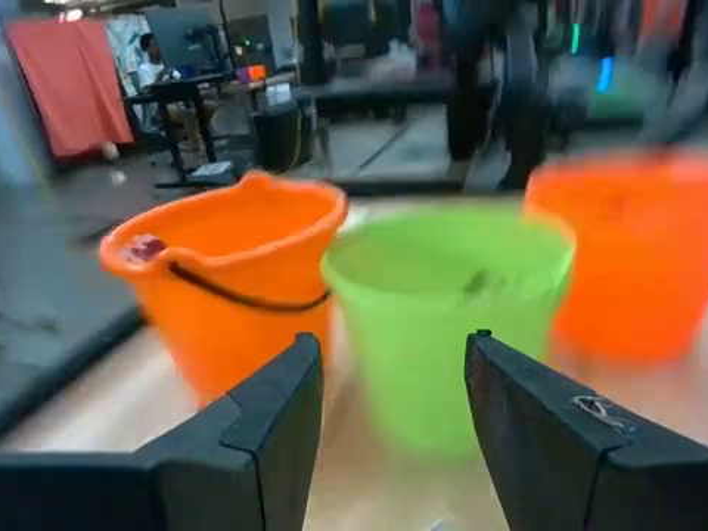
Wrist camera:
Say the depth of pixel x=543, y=164. In feet, please.
Approx. 2.3 ft
What is the distance between the camera and pixel x=280, y=143 in feet?
Approx. 13.6 ft
Where along the depth axis is pixel x=112, y=368, counting from the camera in feet?
Approx. 1.4 ft
Compute the depth of pixel x=16, y=239 in camera coordinates. In feet, please.
Approx. 12.5 ft
which one closer to camera, pixel x=668, y=457 or pixel x=50, y=177?
Pixel x=668, y=457
Estimate how far from the lens pixel x=0, y=180 is. In feet, please.
Approx. 14.8 ft
